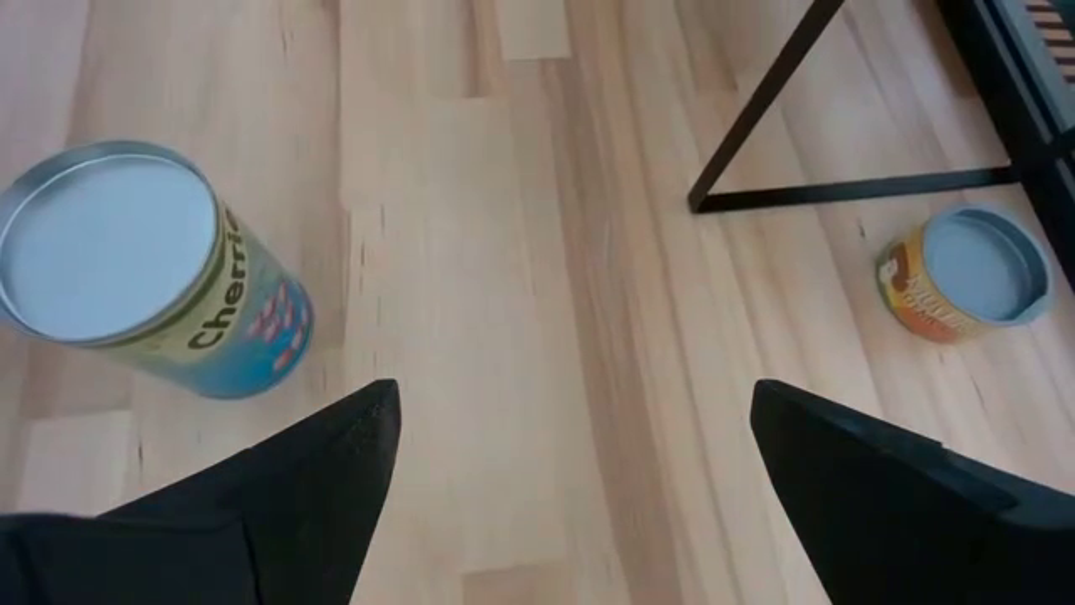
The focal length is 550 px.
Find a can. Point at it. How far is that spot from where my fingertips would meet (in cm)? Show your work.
Where the fingertips would meet: at (586, 400), depth ≈ 10.9 cm
Can: at (143, 279), depth ≈ 16.0 cm
Forward = object depth - fingertip depth = 16.0 - 10.9 = 5.1 cm
Right of the fingertips ≈ -12.6 cm
Down from the fingertips ≈ -2.7 cm
Straight-line distance = √(forward² + right² + down²) = √(5.1² + (-12.6)² + (-2.7)²) = 13.9 cm
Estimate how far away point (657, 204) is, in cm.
29.2
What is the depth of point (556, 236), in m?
0.281
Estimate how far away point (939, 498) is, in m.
0.064
